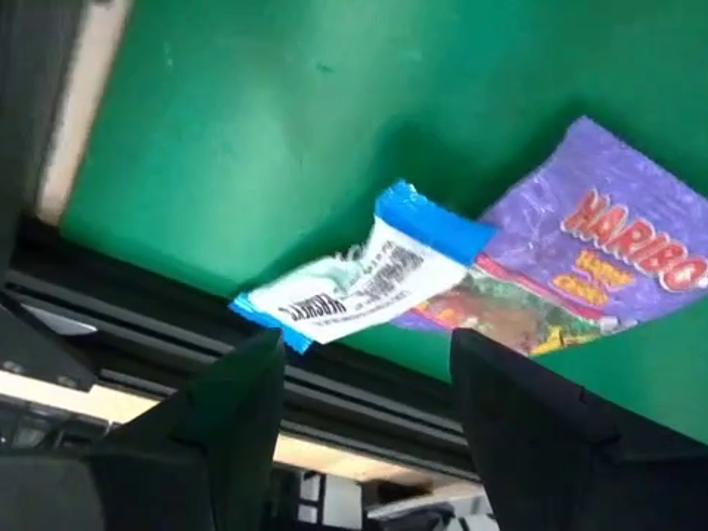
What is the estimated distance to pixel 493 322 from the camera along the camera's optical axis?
6.21 inches

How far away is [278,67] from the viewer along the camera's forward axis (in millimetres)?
103

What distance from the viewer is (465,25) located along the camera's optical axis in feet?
0.311

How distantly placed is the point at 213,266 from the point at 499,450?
109mm

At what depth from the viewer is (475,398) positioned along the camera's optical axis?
92 millimetres

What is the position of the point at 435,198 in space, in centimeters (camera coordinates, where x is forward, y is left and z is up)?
(12.9, -2.2, 1.8)

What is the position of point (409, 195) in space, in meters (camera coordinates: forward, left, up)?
(0.111, -0.013, 0.016)

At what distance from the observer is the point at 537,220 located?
122 millimetres

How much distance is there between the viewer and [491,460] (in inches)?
3.41

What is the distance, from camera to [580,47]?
3.85 inches

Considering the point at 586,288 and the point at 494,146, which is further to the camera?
the point at 586,288

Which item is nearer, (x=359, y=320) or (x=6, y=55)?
(x=6, y=55)

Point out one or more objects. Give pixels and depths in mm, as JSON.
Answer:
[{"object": "blue-and-white wrapper", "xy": [357, 273], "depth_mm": 135}, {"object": "purple Haribo bag", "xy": [608, 257], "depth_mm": 130}]

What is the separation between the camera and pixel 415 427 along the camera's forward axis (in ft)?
0.758

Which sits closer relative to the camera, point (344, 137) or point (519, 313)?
point (344, 137)

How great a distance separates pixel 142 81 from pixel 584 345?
0.175 m

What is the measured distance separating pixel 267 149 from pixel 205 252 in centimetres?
4.9
